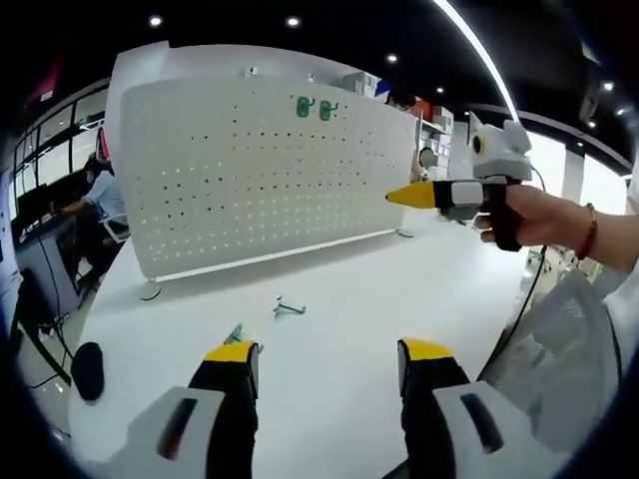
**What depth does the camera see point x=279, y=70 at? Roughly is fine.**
roughly 209 cm

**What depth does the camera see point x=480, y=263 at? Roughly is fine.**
roughly 47 cm

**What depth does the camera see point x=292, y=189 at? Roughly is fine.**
roughly 41 cm

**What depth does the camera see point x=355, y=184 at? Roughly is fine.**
roughly 49 cm

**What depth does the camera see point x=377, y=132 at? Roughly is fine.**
roughly 46 cm

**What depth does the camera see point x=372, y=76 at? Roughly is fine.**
roughly 237 cm

